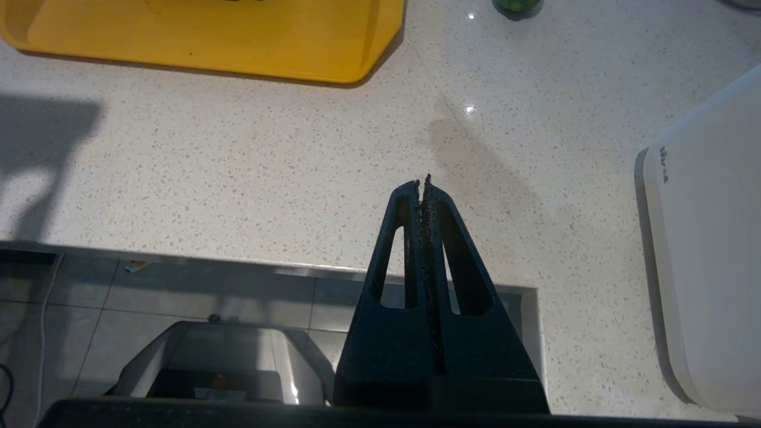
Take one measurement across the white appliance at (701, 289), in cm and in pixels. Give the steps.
True span ≈ 22.4 cm
Opposite edges: (701, 104), (701, 405)
Span in the image = 405 - 104 = 301 px
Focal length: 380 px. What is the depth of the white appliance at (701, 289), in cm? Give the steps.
Depth = focal length × true span / span in the image = 380 × 22.4 / 301 = 28.3 cm
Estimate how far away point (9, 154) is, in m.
0.350
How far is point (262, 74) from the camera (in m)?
0.382
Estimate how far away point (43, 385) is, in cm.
100.4
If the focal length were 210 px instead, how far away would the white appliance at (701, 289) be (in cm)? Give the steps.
Depth = focal length × true span / span in the image = 210 × 22.4 / 301 = 15.6 cm
